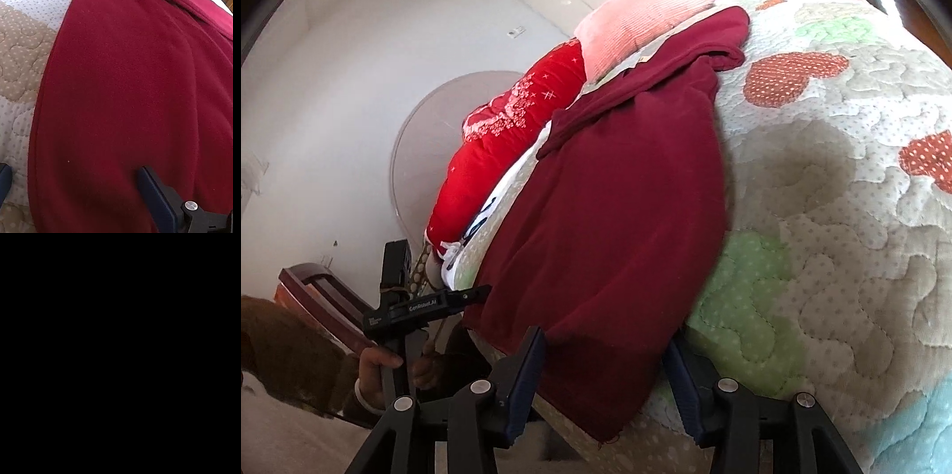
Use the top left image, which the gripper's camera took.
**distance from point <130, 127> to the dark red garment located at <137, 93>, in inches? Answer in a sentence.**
They're about 1.1 inches apart.

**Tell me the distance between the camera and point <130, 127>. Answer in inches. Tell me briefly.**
Depth: 4.9 inches.

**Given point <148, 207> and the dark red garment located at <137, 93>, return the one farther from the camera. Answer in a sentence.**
I'd go with the dark red garment located at <137, 93>.

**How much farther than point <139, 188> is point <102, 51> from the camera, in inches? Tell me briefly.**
1.3 inches.

